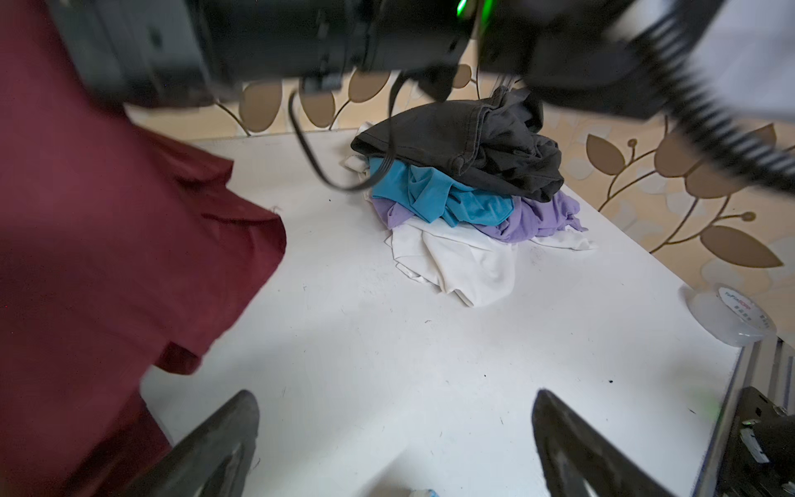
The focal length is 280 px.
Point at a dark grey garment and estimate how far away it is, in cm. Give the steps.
Position in the image: (473, 138)
Endpoints: (413, 164), (555, 142)
Span in pixels = sqrt((555 - 413)**2 + (164 - 142)**2) = 144 px
Real span ~ 23.2 cm
Distance = focal length * real span / span in pixels = 280 * 23.2 / 144 = 45.1 cm
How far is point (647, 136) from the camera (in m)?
0.609
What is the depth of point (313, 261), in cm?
35.9
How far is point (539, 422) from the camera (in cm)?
9.0
